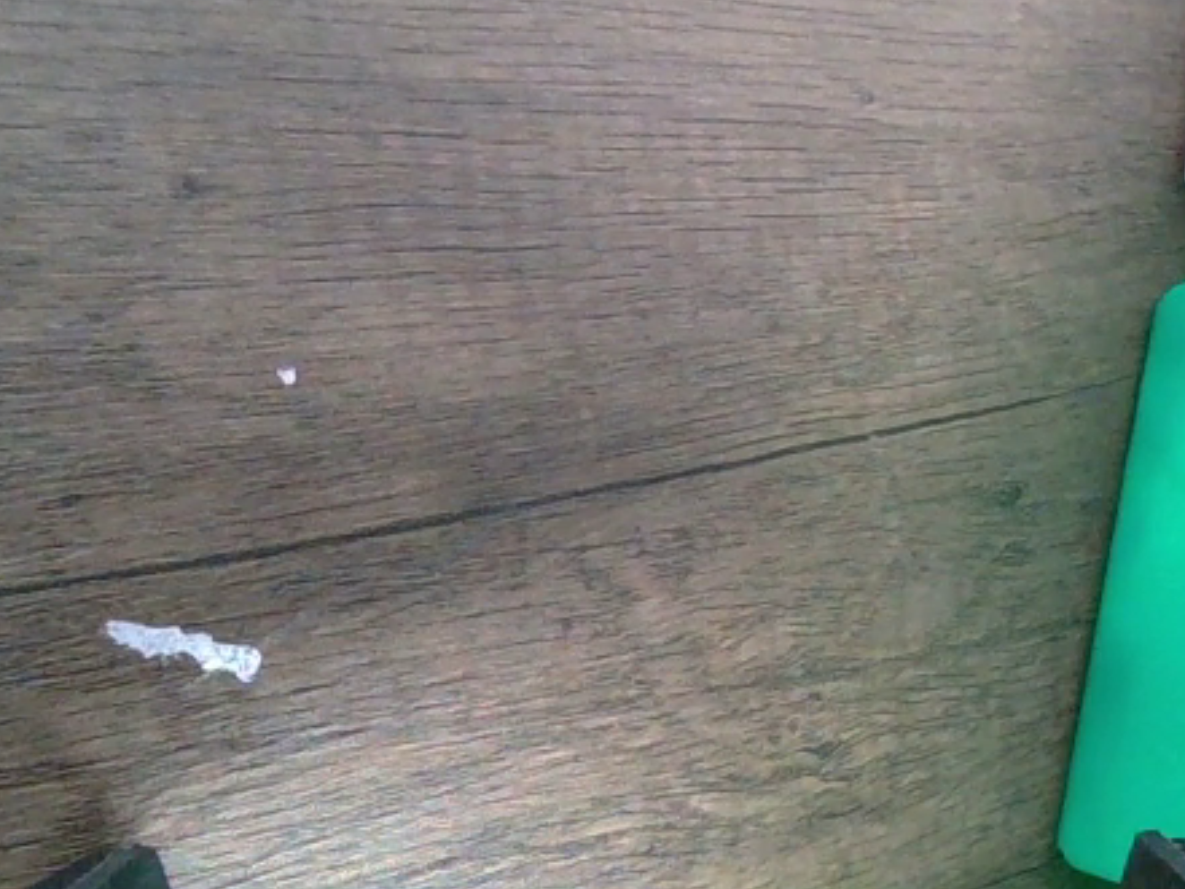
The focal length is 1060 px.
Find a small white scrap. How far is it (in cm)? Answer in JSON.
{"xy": [159, 643], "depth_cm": 10.3}
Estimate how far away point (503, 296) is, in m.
0.121
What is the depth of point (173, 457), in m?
0.103
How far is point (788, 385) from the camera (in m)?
0.144
